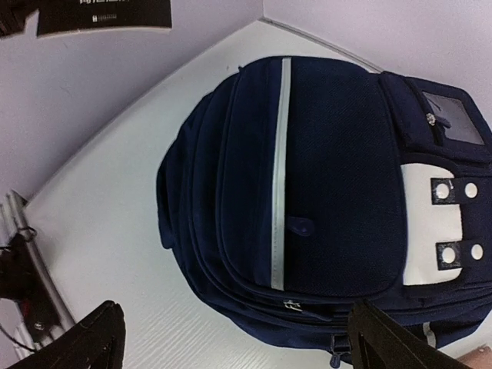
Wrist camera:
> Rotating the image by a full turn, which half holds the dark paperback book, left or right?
Left
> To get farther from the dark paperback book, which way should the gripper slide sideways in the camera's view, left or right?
Right
